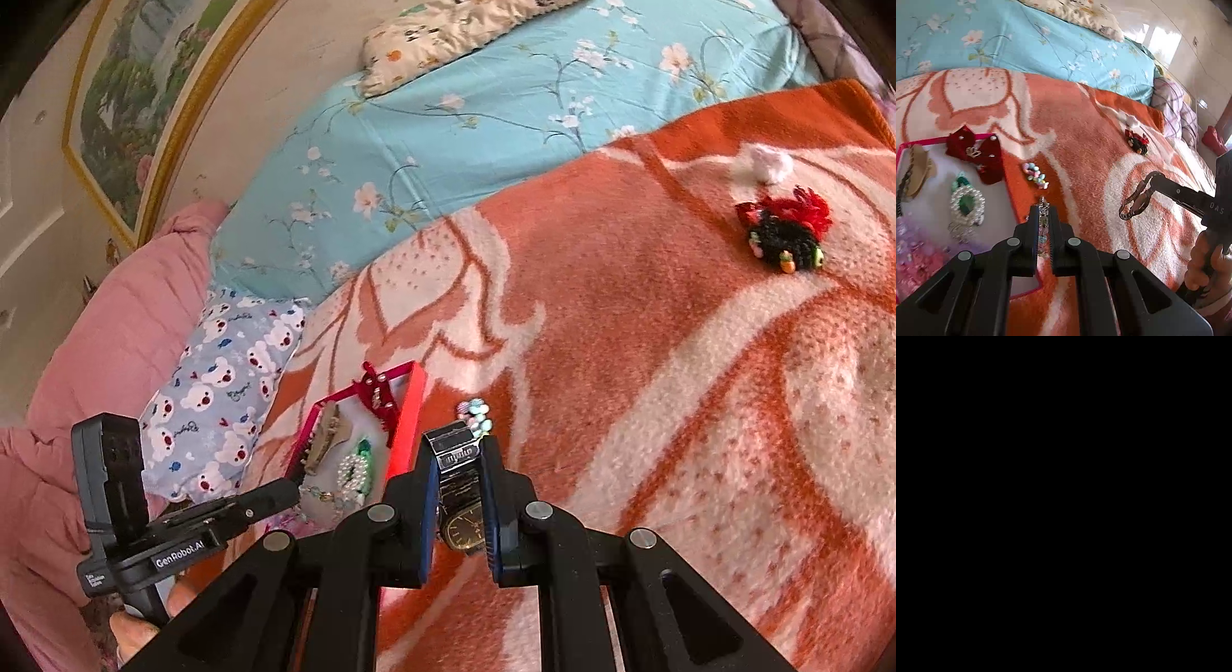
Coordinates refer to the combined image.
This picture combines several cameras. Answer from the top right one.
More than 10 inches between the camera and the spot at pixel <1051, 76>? Yes
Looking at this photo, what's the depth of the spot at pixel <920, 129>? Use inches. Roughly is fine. Approx. 9 inches
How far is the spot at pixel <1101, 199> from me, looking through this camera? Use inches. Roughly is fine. Approx. 12 inches
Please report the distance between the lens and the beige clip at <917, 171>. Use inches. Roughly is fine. Approx. 7 inches
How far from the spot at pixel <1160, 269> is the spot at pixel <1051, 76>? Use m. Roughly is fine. Approx. 0.63 meters
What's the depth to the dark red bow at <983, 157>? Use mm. Approx. 239 millimeters
